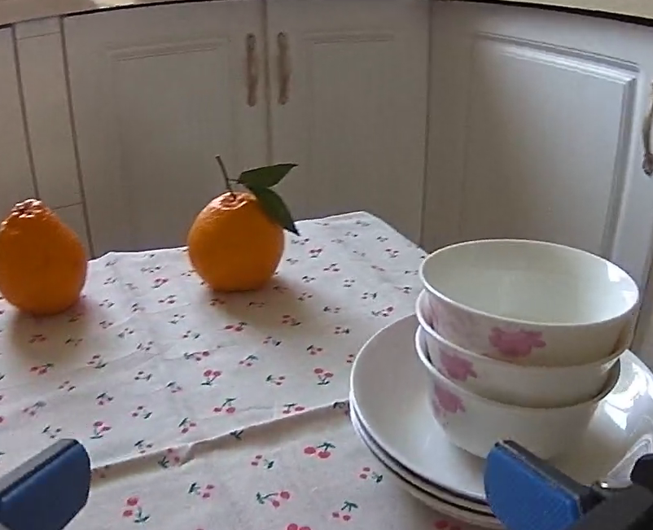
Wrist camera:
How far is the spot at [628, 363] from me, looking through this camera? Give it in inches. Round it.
Approximately 13 in.

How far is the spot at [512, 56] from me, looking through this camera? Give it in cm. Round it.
Approximately 104 cm.

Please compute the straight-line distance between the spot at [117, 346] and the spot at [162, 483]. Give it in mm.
Approximately 150 mm.

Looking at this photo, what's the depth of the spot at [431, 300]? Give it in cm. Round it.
Approximately 27 cm.

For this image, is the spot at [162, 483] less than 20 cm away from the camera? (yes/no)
No.

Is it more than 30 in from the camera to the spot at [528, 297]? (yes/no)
No.

